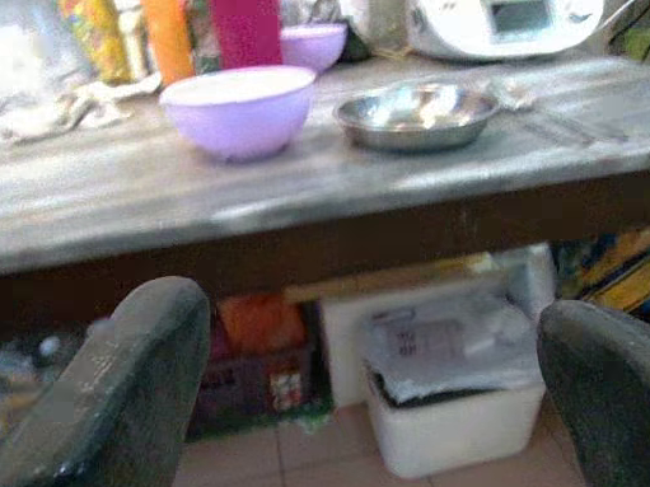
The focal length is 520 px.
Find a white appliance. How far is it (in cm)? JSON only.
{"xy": [461, 15], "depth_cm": 75.3}
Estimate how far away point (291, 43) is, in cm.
77.4
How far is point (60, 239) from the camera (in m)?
0.39
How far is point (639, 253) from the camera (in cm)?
93.4
